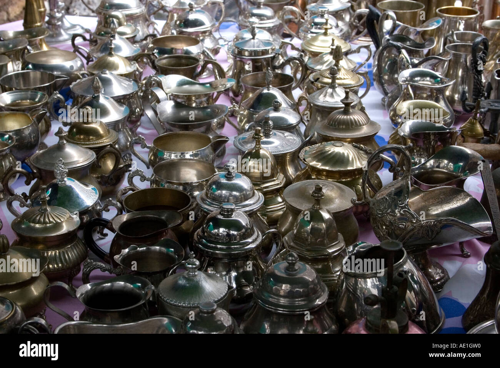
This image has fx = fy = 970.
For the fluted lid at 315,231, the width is 0.08 meters.
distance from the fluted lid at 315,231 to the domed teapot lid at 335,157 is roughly 0.21 meters
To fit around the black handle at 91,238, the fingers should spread 0.04 meters.
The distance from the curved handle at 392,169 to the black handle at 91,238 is 0.40 meters.
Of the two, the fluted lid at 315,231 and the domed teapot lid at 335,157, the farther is the domed teapot lid.
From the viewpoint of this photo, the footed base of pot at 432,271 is 1.21 meters away.
